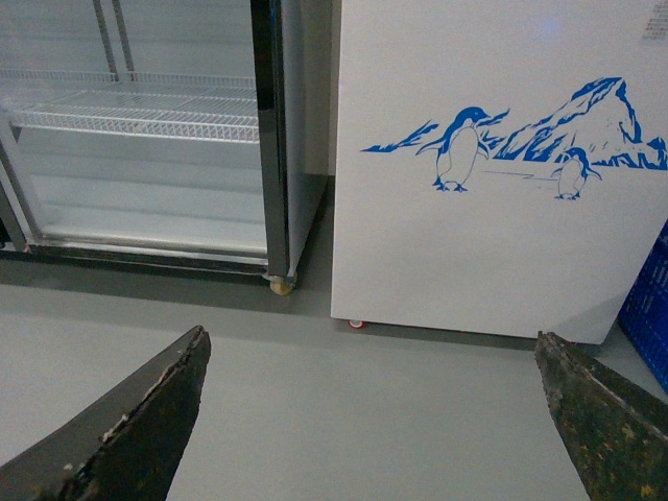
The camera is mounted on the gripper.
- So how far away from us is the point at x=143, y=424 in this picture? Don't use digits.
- Seven centimetres
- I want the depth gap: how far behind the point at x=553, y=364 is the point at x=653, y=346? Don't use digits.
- Sixty-seven centimetres
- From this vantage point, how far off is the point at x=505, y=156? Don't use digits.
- Sixty centimetres
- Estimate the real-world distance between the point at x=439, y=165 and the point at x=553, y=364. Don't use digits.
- Fifty-six centimetres
